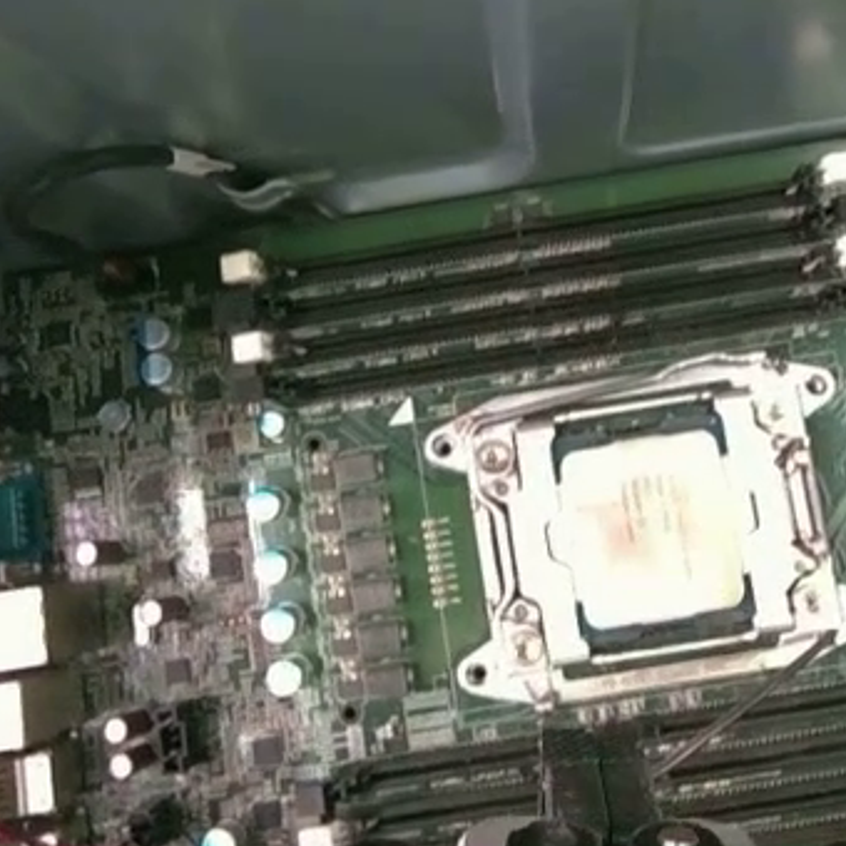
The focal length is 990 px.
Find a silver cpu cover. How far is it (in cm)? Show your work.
Pixel: (645, 506)
Endpoints: (484, 562), (816, 498)
Span in the image = √((816 − 484)² + (562 − 498)²) = 338 px
True span ≈ 8.2 cm
Depth = focal length × true span / span in the image = 990 × 8.2 / 338 = 24.0 cm
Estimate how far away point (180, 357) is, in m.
0.251
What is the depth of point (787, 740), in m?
0.232
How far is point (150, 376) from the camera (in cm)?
24.2
